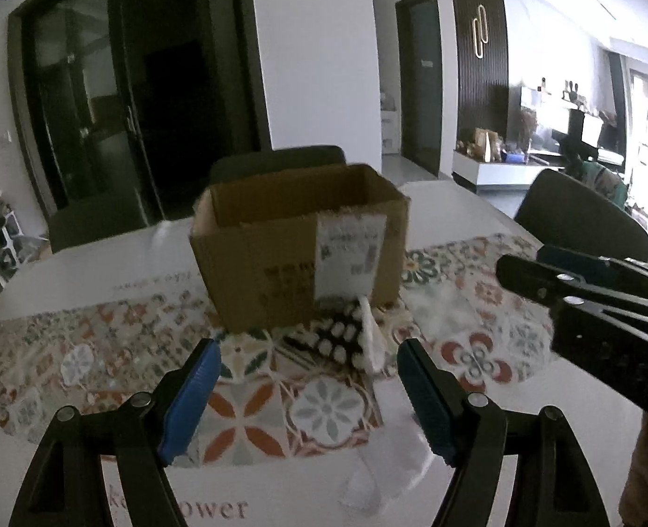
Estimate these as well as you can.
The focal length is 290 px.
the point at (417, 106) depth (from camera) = 2.959 m.
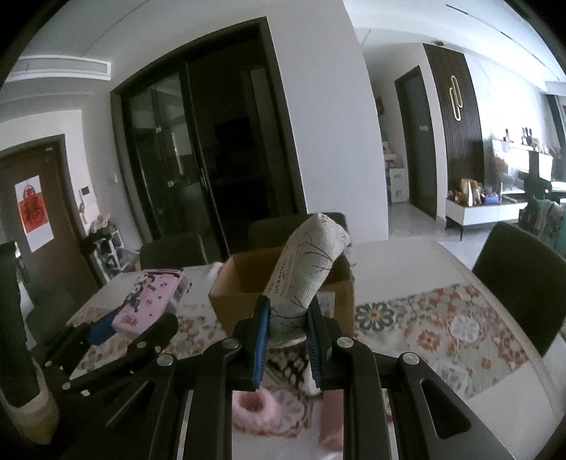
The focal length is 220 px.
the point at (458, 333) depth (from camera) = 0.301 m.
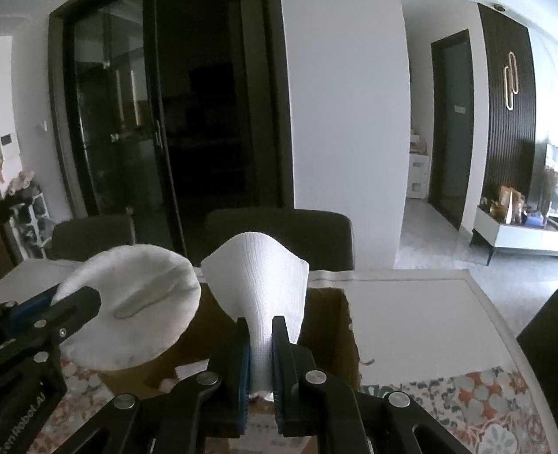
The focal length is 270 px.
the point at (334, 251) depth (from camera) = 0.603 m.
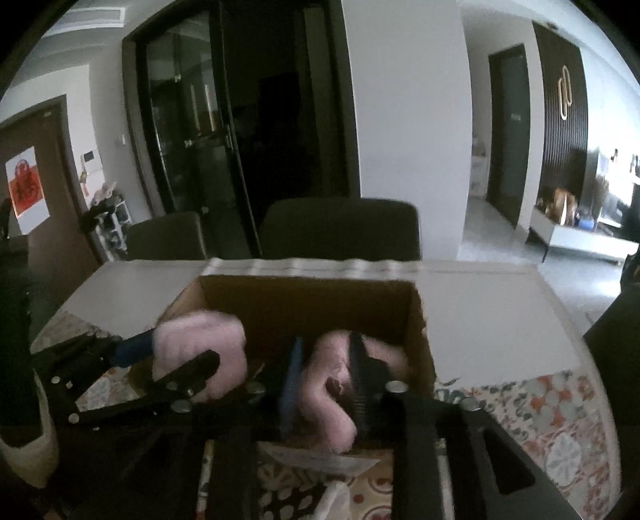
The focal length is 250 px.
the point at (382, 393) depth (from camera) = 0.078 m.
